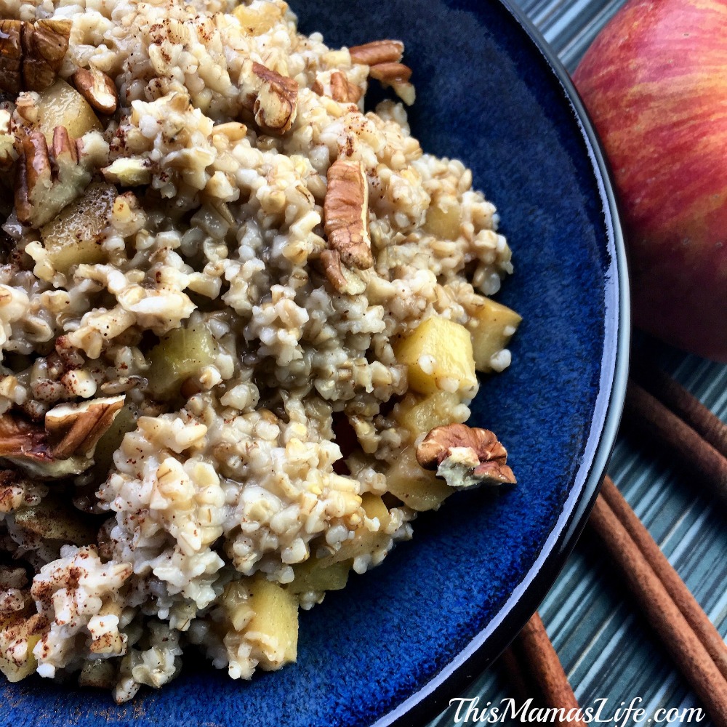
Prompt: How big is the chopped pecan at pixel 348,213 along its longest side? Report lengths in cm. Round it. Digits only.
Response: 2

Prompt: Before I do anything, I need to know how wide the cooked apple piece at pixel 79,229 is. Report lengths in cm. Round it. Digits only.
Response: 1

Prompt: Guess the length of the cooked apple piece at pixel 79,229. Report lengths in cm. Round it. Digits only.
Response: 2

